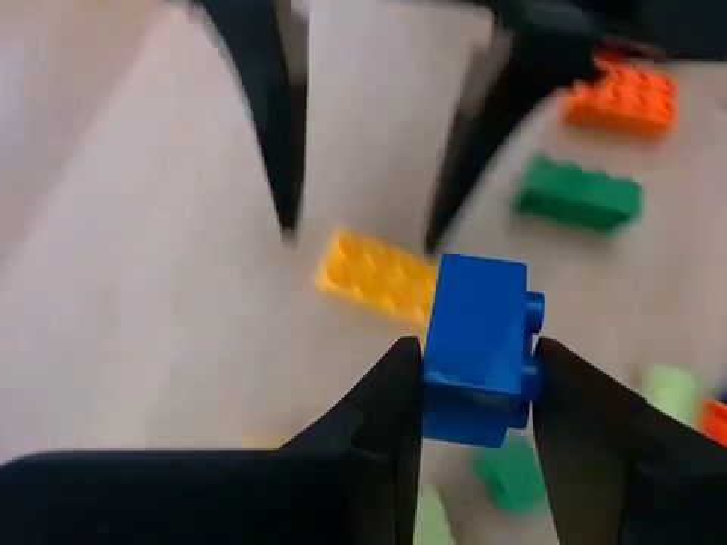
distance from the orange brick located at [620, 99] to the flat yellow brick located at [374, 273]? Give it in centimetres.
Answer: 18.1
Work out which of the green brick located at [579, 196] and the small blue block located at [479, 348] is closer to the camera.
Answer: small blue block
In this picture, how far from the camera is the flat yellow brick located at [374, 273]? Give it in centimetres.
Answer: 24.4
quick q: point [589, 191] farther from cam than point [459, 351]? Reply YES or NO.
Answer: YES
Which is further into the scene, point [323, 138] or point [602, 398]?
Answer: point [323, 138]
